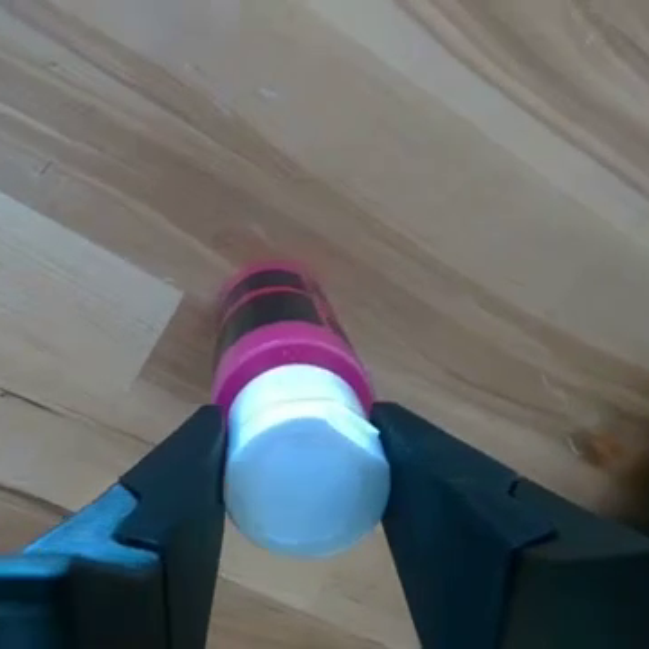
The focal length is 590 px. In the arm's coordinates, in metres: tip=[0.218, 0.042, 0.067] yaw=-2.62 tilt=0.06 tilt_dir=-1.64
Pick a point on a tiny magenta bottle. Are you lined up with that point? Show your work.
Tiny magenta bottle: pixel (267, 334)
Spot straight below the gripper: (308, 423)
Offset right in the picture: about -0.007 m
Offset up in the picture: about 0.014 m
Picture right, in the arm's axes = (cos(yaw), sin(yaw)) = (cos(-2.62), sin(-2.62)) = (-0.867, -0.498)
Picture up, in the arm's axes = (-sin(yaw), cos(yaw)) = (0.498, -0.867)
Move = offset right * picture right + offset up * picture up = -0.007 * (-0.867, -0.498) + 0.014 * (0.498, -0.867) = (0.013, -0.009) m
New position = tip + move = (0.218, 0.042) + (0.013, -0.009) = (0.231, 0.033) m
Length of the move = sqrt(0.013^2 + (-0.009)^2) = 0.016 m
Lined up (within 0.02 m)? 0.016 < 0.02, so yes
